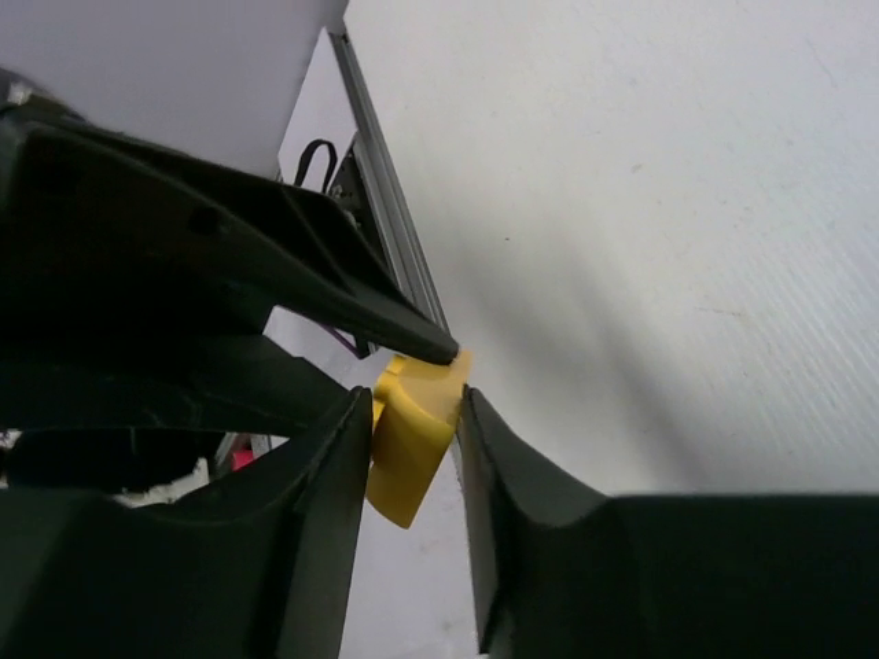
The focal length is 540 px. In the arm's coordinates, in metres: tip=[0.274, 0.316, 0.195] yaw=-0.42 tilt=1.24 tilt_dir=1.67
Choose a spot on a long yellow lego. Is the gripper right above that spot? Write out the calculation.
Long yellow lego: at (416, 397)
Where the gripper would land: (417, 397)
Offset right in the picture ~ 0.010 m
Offset up in the picture ~ 0.000 m
Picture right, in the arm's axes = (cos(yaw), sin(yaw)) = (cos(-0.42), sin(-0.42)) = (0.913, -0.408)
Picture up, in the arm's axes = (-sin(yaw), cos(yaw)) = (0.408, 0.913)
Move = offset right * picture right + offset up * picture up = 0.010 * (0.913, -0.408) + 0.000 * (0.408, 0.913) = (0.009, -0.004) m
New position = tip + move = (0.274, 0.316) + (0.009, -0.004) = (0.283, 0.312) m
Length of the move = sqrt(0.009**2 + (-0.004)**2) = 0.010 m
Lined up (within 0.02 m)? 0.010 < 0.02, so yes
